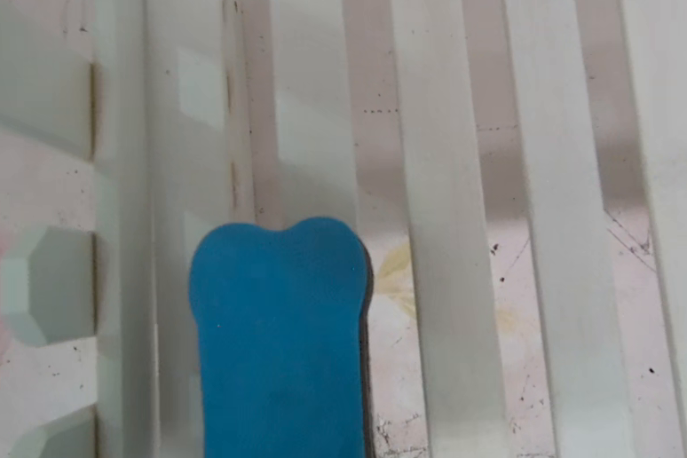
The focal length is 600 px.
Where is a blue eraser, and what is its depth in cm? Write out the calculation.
Location: (282, 287)
Edges: (203, 414), (365, 401)
Apparent span = √((365 − 203)² + (414 − 401)²) = 163 px
Real span ≈ 3.4 cm
Depth = focal length × real span / apparent span = 600 × 3.4 / 163 = 12.5 cm
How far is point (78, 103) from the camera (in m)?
0.131
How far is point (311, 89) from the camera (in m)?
0.154
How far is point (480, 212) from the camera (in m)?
0.149
